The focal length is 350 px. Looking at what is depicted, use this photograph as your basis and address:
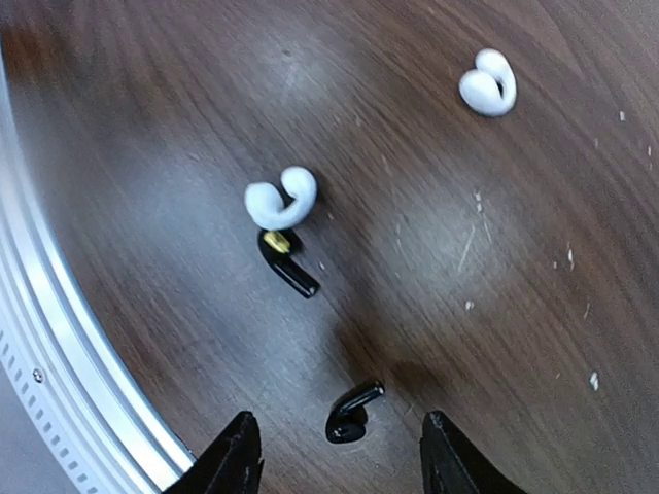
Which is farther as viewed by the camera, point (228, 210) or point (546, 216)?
point (228, 210)

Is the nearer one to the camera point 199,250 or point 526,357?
point 526,357

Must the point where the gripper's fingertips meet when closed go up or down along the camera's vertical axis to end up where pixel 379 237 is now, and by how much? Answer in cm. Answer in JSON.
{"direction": "up", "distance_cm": 5.7}

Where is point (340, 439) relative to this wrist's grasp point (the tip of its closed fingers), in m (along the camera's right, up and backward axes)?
(0.001, -0.027, -0.039)

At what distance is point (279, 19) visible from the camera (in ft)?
0.469

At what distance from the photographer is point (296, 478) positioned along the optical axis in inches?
5.57

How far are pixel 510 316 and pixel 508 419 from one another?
4.8 centimetres

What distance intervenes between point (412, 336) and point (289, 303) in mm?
51

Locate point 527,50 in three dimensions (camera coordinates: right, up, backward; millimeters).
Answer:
(88, 88, -125)

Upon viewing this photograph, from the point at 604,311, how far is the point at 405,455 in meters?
0.110

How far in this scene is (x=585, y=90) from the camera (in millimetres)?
121

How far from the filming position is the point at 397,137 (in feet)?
0.442

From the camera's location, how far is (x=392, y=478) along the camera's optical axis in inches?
5.30

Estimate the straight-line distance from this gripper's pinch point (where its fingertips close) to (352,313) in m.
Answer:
0.053

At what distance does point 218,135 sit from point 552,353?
0.575ft

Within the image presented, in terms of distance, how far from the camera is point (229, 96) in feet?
0.479

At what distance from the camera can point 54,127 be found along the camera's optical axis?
166 mm

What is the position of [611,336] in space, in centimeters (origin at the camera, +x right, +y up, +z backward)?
(12.5, -4.1, -12.0)

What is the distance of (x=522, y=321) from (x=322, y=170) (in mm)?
103

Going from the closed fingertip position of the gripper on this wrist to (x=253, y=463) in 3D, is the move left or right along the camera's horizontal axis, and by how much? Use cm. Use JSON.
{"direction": "left", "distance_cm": 2.5}

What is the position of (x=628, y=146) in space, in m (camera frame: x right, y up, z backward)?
(0.137, 0.046, -0.118)

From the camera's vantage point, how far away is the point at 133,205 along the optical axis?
15.4 centimetres

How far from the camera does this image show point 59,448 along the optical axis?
0.539ft

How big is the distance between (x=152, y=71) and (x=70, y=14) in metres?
0.130
